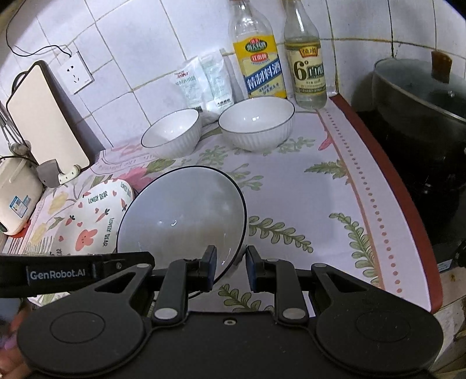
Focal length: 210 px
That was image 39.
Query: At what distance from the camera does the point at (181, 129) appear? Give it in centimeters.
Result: Close to 40.6 cm.
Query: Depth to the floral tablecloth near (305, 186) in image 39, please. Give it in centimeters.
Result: About 26.5 cm from the camera.
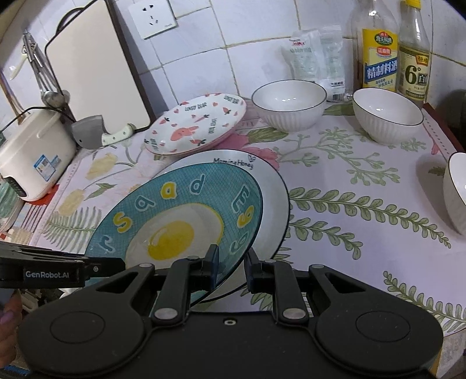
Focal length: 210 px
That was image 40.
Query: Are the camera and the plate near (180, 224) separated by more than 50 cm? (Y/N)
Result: N.
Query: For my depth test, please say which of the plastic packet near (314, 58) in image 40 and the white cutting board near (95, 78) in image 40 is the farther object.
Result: The white cutting board is the more distant one.
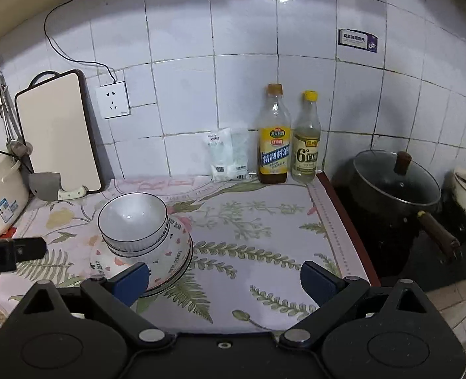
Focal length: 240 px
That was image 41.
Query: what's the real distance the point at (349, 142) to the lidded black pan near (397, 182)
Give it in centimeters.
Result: It's about 22.4 cm.
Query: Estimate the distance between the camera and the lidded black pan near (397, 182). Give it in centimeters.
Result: Somewhere near 46.6 cm.
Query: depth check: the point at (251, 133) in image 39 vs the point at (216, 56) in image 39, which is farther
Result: The point at (216, 56) in image 39 is further away.
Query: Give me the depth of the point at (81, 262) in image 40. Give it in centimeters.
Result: It's 12.7 cm away.
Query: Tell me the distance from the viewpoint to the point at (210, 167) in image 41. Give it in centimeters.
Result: Approximately 69.9 cm.
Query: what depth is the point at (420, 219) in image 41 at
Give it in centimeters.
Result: The depth is 36.9 cm.
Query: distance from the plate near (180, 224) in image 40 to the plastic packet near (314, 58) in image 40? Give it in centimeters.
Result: Roughly 35.5 cm.
